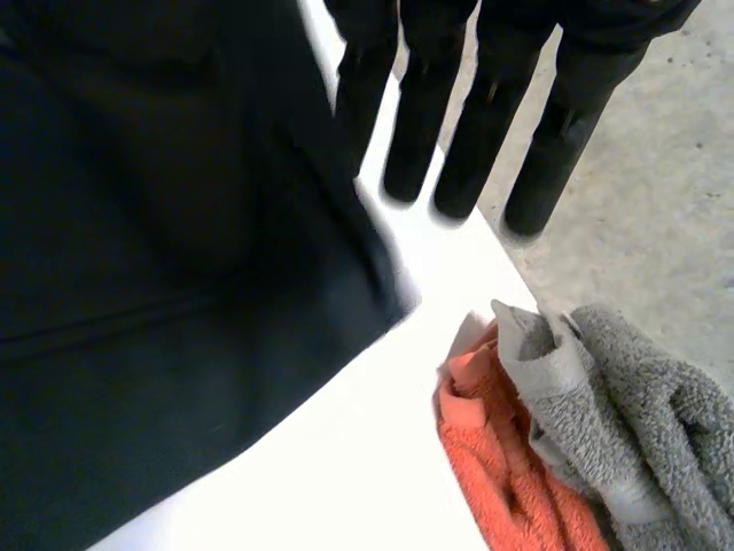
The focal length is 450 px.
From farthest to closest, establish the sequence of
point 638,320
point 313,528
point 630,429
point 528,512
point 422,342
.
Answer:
point 638,320 > point 422,342 > point 528,512 > point 630,429 > point 313,528

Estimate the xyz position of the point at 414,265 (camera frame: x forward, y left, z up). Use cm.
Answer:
(34.8, -4.0, 0.5)

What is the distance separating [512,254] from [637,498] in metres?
0.433

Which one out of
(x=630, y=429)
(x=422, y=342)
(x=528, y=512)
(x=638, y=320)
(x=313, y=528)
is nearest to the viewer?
(x=313, y=528)

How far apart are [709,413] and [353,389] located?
0.517 feet

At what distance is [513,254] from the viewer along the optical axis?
2.033ft

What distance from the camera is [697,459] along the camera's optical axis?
198mm

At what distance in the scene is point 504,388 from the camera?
26.7cm

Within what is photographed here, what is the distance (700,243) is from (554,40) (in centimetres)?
29.6

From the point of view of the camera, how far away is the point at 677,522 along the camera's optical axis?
8.34 inches

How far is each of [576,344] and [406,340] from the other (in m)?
0.097

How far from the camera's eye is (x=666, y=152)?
515 mm

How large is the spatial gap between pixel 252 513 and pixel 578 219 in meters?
0.547

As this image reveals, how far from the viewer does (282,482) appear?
0.543 ft

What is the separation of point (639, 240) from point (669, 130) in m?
0.131

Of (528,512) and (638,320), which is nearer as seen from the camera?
(528,512)

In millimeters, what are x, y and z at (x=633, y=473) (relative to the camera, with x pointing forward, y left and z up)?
(211, -128, -95)

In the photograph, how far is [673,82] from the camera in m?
0.493

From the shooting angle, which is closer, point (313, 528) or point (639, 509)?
point (313, 528)

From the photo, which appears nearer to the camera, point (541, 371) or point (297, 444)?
point (297, 444)

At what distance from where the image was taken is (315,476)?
0.178 m

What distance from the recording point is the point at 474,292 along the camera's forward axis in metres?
0.431

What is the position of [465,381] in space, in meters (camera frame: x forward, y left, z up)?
(0.270, -0.061, -0.066)
